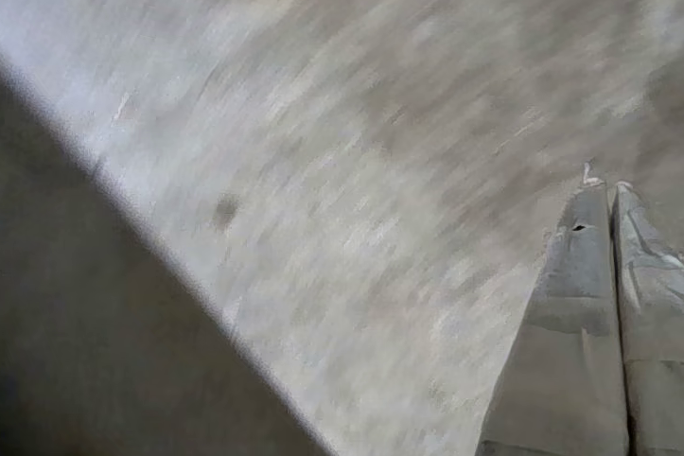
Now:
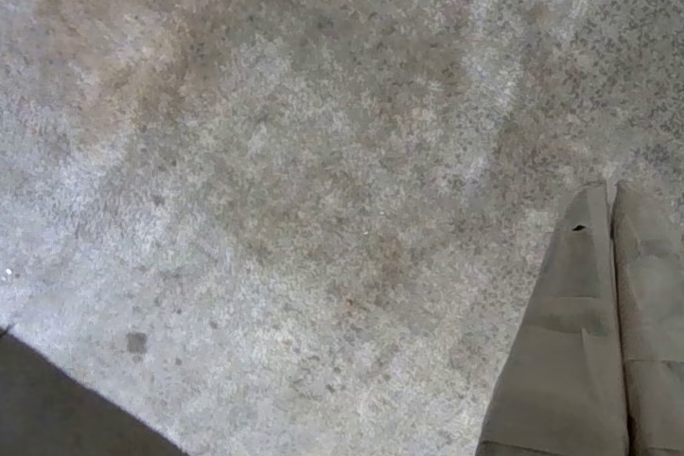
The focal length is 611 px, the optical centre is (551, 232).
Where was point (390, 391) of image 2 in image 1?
[472, 314]
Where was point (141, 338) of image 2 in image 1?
[233, 205]
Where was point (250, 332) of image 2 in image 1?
[348, 222]
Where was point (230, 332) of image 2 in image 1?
[328, 218]
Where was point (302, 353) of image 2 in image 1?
[395, 254]
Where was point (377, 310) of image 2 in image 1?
[487, 226]
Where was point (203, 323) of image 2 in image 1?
[304, 203]
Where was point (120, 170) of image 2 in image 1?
[276, 28]
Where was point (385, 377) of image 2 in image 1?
[472, 299]
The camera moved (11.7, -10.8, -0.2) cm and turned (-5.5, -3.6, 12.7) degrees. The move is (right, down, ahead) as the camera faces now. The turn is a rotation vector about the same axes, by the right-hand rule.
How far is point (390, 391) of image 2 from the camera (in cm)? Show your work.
Match in image 1: (472, 314)
Lens distortion: small
Without the rotation = (472, 314) rotated by (5.5, 3.6, -12.7) degrees = (524, 266)
Shift in x = 524 - 390 = 134 px
Pixels from centre = 524 - 551 = -27 px
Depth = (focal length × move right - pixels from centre × move ahead) / shift = (611 × 11.7 - (-27) × (-0.2)) / 134 = (7148.7 - 5.4) / 134 = 7143.3 / 134 = 53.3 cm
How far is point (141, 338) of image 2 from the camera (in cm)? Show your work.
Match in image 1: (233, 205)
Lens distortion: small
Without the rotation = (233, 205) rotated by (5.5, 3.6, -12.7) degrees = (275, 213)
Shift in x = 275 - 141 = 134 px
Pixels from centre = 275 - 551 = -276 px
Depth = (focal length × move right - pixels from centre × move ahead) / shift = (611 × 11.7 - (-276) × (-0.2)) / 134 = (7148.7 - 55.2) / 134 = 7093.5 / 134 = 52.9 cm
